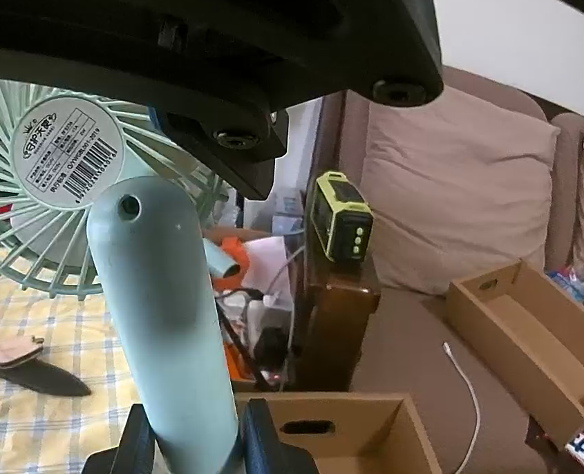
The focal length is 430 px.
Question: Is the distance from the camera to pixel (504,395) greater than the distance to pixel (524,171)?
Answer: no

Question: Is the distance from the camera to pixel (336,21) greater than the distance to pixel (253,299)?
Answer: no

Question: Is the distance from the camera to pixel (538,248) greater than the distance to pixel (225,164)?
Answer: yes

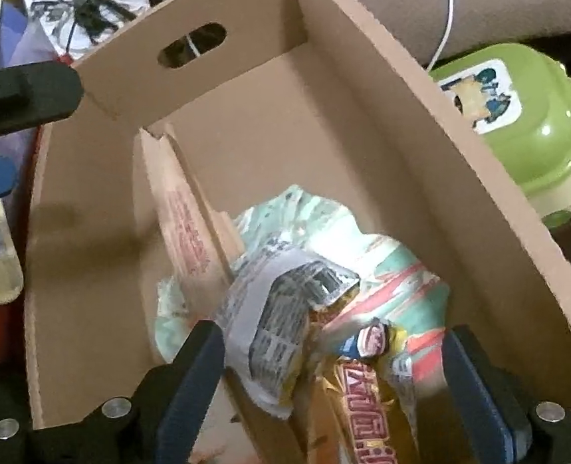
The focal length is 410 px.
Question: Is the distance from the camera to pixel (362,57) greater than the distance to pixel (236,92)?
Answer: no

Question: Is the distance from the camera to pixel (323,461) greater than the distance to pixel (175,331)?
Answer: no

